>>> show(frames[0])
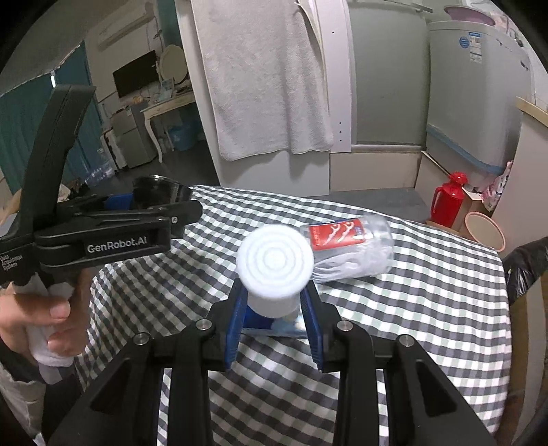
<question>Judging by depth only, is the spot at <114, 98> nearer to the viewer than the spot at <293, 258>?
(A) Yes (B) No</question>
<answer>(B) No</answer>
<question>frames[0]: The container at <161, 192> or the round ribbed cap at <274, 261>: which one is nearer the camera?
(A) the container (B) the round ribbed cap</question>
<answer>(B) the round ribbed cap</answer>
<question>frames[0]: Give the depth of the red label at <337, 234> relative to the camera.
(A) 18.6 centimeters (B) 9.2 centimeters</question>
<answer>(A) 18.6 centimeters</answer>
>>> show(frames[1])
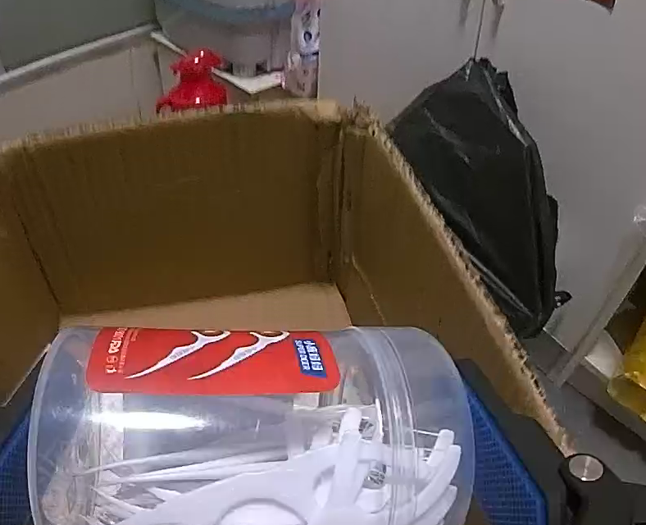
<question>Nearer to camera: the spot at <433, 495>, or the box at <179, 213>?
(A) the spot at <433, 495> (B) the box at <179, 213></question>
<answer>(A) the spot at <433, 495></answer>
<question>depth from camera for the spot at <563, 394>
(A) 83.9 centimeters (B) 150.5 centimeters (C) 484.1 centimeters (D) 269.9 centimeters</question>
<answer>(A) 83.9 centimeters</answer>
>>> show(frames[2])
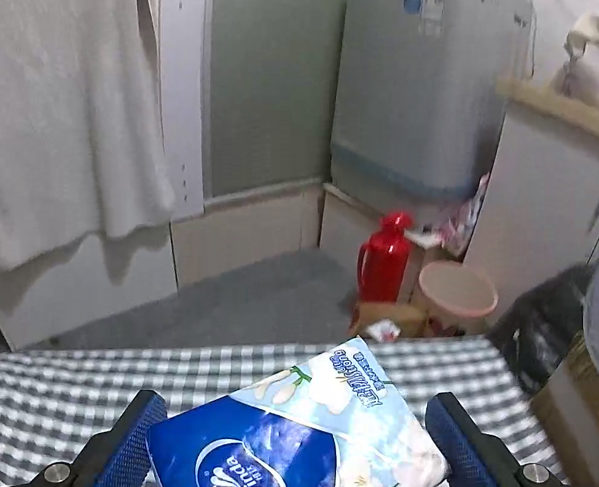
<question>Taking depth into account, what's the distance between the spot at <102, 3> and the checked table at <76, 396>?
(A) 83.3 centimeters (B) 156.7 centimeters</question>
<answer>(A) 83.3 centimeters</answer>
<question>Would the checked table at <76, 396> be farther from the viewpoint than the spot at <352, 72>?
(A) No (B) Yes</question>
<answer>(A) No</answer>
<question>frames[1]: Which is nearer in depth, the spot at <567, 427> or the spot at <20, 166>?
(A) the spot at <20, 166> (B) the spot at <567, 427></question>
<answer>(A) the spot at <20, 166></answer>
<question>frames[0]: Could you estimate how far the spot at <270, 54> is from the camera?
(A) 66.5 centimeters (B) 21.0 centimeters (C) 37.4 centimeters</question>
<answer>(A) 66.5 centimeters</answer>
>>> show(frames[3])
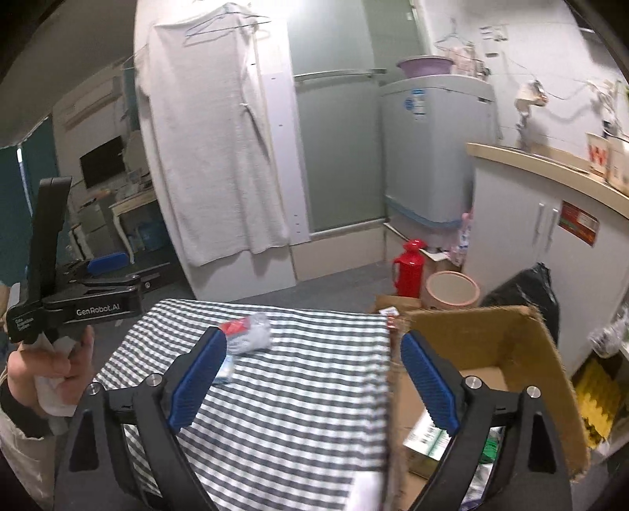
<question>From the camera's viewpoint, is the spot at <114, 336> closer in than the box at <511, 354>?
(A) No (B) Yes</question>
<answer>(A) No</answer>
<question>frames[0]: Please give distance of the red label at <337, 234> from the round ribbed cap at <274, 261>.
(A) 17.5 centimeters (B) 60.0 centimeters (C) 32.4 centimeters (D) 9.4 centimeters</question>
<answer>(D) 9.4 centimeters</answer>
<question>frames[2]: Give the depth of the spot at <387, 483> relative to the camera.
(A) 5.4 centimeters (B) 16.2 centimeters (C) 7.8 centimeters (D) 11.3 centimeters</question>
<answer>(C) 7.8 centimeters</answer>
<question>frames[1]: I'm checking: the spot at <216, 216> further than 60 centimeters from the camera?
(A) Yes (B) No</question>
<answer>(B) No</answer>
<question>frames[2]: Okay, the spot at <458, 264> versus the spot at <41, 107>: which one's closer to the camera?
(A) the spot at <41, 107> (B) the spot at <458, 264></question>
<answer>(A) the spot at <41, 107></answer>
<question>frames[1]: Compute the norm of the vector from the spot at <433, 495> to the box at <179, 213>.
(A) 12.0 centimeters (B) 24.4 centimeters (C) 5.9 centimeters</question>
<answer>(B) 24.4 centimeters</answer>
